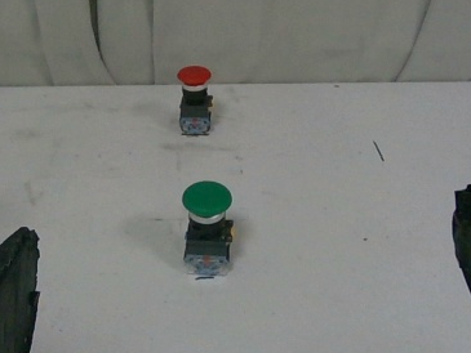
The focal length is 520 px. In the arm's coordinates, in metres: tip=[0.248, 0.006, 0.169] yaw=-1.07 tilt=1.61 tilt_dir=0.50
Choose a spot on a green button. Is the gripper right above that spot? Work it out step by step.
Green button: pixel (205, 231)
Spot straight below the gripper: below the picture
Offset right in the picture ~ 0.002 m
Offset up in the picture ~ 0.233 m
Picture right, in the arm's axes = (cos(yaw), sin(yaw)) = (cos(-1.07), sin(-1.07)) = (0.480, -0.877)
Picture up, in the arm's axes = (-sin(yaw), cos(yaw)) = (0.877, 0.480)
Move = offset right * picture right + offset up * picture up = 0.002 * (0.480, -0.877) + 0.233 * (0.877, 0.480) = (0.205, 0.110) m
Goal = tip + move = (0.248, 0.006) + (0.205, 0.110) = (0.453, 0.116) m
Length of the move = sqrt(0.205**2 + 0.110**2) = 0.233 m
Lined up (within 0.02 m)? 0.233 >= 0.02, so no
